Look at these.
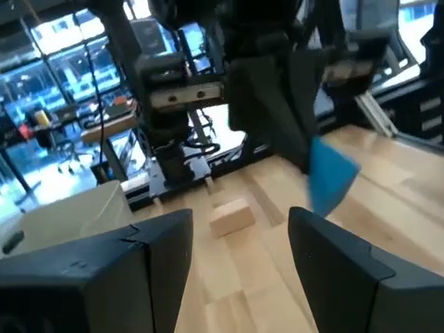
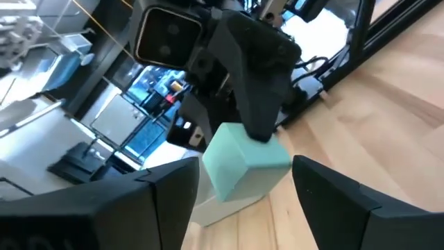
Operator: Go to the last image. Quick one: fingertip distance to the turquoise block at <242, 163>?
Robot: About 1.2 centimetres.
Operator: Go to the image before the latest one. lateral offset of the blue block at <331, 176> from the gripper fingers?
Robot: For the blue block at <331, 176>: 5.3 centimetres to the right.
